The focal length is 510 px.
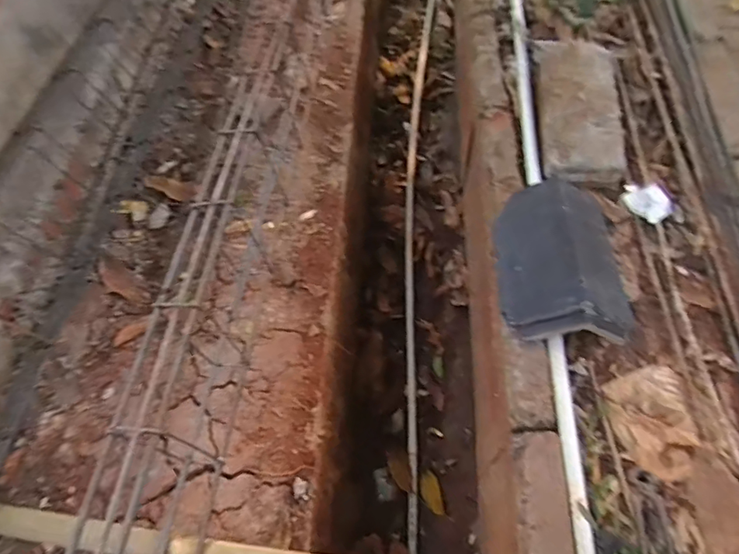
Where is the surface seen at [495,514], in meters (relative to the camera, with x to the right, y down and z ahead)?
(0.271, 0.506, 1.078)

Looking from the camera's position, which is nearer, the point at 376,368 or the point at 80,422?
the point at 80,422

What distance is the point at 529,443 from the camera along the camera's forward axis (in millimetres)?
824

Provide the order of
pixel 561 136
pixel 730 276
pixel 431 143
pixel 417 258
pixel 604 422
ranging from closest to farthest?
pixel 604 422
pixel 730 276
pixel 561 136
pixel 417 258
pixel 431 143

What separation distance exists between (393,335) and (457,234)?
0.420m

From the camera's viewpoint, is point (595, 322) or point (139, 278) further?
point (139, 278)

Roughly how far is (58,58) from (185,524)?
3.507 ft

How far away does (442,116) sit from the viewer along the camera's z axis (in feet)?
6.593

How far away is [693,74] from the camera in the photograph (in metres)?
1.131

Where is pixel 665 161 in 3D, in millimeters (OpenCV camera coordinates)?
(671, -261, 1130)

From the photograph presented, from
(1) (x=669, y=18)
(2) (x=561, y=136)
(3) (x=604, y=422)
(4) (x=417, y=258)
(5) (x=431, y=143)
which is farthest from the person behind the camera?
(5) (x=431, y=143)

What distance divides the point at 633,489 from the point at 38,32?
149.5 centimetres

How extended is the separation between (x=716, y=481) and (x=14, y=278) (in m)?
1.392

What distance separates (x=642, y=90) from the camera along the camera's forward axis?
120.9 centimetres

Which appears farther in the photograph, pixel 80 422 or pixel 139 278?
pixel 139 278

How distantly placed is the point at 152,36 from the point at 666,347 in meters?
1.457

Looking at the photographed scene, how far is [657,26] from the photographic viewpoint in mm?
1240

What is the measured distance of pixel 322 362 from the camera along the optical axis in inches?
46.21

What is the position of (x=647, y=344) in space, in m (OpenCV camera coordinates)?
(0.532, 0.129, 0.957)

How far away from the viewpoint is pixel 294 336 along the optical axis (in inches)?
46.48

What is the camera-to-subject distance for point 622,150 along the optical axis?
1086mm

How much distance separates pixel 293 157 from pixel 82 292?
600 mm

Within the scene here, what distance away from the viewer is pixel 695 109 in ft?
3.672
